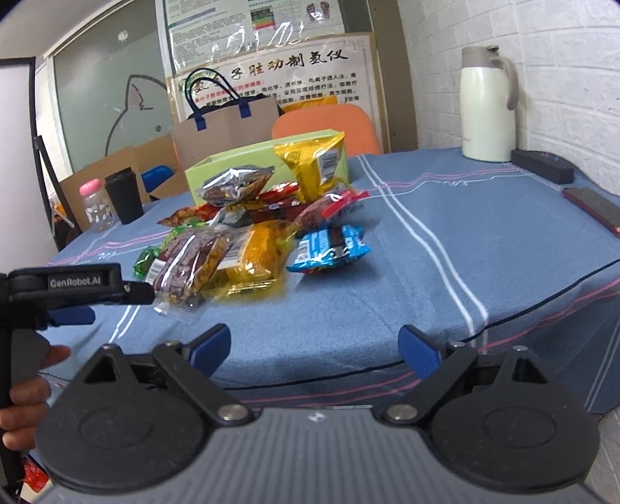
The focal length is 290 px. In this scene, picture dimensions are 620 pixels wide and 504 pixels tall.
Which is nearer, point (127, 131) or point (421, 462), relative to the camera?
point (421, 462)

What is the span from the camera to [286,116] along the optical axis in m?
0.912

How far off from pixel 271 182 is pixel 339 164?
4.74 inches

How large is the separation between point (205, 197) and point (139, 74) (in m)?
1.359

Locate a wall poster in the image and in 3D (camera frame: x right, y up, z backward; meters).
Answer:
(286, 78), at (-0.148, 0.807, -1.096)

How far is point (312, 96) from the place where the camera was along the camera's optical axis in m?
1.143

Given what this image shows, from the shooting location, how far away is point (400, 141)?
1.255m

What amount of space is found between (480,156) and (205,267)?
58.1 centimetres

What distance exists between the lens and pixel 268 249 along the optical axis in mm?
262

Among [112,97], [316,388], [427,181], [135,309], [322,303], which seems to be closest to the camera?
[316,388]

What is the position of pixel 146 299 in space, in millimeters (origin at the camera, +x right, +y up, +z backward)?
(-145, -33, -208)

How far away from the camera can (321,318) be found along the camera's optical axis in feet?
0.709

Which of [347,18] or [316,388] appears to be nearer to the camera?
[316,388]

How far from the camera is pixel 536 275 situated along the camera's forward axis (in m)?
0.201

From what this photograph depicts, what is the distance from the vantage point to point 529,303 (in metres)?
0.178

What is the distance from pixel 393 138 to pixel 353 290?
1.215 meters

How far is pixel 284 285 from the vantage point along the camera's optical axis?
262mm

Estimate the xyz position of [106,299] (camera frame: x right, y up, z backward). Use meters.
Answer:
(-0.143, -0.027, -0.153)
